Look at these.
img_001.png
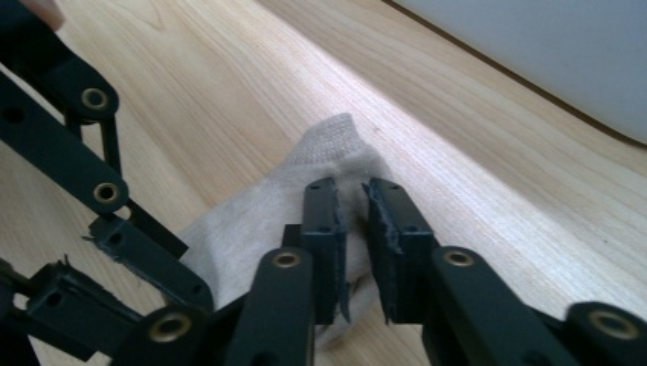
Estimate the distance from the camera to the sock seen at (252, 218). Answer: 9.5 cm.
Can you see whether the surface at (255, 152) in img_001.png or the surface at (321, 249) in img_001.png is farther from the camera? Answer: The surface at (255, 152) in img_001.png.
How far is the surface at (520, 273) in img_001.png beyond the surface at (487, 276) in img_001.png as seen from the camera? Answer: 5.9 cm.
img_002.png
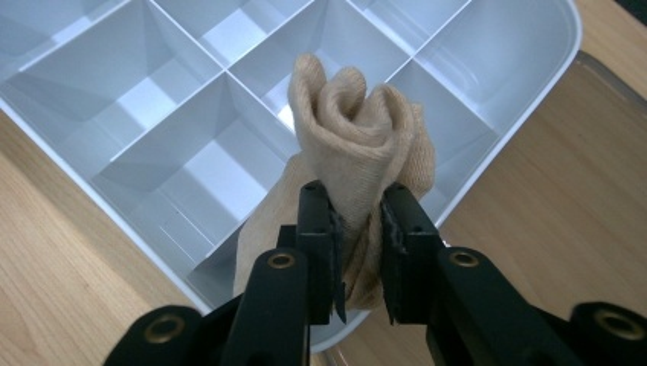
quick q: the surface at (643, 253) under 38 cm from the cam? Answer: Yes.
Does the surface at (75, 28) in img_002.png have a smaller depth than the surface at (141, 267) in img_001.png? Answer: No.
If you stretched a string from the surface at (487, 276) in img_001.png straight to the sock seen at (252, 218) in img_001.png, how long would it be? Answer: 6.2 cm.
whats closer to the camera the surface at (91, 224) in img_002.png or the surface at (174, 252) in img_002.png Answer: The surface at (174, 252) in img_002.png.
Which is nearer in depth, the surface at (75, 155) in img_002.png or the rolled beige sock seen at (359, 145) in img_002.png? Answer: The rolled beige sock seen at (359, 145) in img_002.png.
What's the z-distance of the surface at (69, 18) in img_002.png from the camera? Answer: 21.3 cm.
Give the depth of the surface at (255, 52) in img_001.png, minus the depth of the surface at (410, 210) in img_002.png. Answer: 9.5 cm.
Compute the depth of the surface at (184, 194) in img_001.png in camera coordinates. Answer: 14.5 cm.
